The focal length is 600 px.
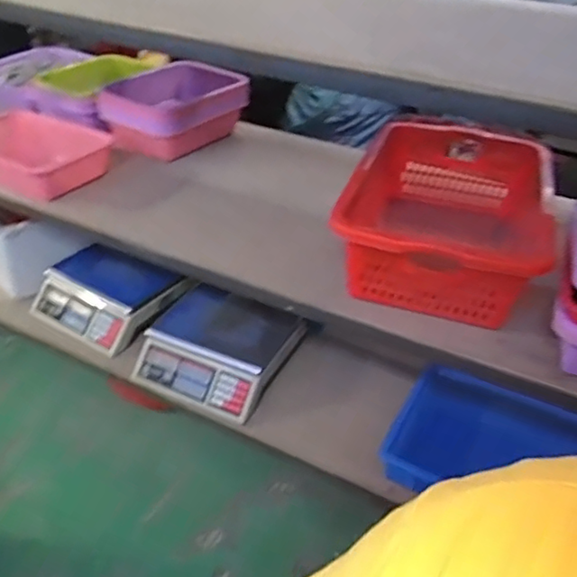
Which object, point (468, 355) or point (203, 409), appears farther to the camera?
point (203, 409)

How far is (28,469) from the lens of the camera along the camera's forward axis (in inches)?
51.93

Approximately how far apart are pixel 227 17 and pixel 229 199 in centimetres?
31.9

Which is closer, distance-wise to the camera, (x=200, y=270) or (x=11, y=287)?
(x=200, y=270)

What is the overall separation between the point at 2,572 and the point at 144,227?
726 millimetres

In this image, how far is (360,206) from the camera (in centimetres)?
109.7

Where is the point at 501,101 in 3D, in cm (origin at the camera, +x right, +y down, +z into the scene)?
(22.1, -19.4, 62.2)

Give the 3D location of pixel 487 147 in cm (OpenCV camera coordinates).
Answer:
(36.0, -25.6, 109.0)

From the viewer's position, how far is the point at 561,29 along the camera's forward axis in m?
0.858

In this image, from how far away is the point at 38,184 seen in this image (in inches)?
43.23

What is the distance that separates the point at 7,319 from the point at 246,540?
76.6cm

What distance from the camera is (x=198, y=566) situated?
3.878ft

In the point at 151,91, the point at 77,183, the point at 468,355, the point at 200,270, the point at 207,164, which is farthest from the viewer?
the point at 151,91

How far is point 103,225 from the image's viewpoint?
1.080 meters

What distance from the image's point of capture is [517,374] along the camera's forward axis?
2.657 ft

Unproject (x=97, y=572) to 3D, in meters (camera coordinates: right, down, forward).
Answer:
(-0.373, 0.554, 1.174)

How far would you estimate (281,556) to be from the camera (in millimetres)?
1169

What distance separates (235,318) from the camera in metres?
1.270

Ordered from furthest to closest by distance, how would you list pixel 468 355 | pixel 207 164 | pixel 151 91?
1. pixel 151 91
2. pixel 207 164
3. pixel 468 355

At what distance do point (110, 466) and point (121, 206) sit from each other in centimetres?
58.3

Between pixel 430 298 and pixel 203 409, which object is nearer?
pixel 430 298

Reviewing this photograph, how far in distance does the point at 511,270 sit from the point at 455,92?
240 mm

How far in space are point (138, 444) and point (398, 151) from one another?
2.806 ft
